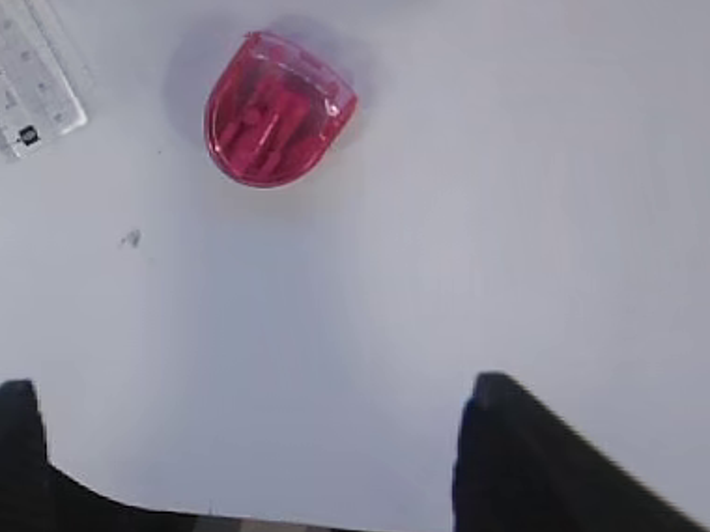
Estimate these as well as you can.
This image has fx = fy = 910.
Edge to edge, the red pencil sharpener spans 35 millimetres.
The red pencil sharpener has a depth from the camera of 255 millimetres.
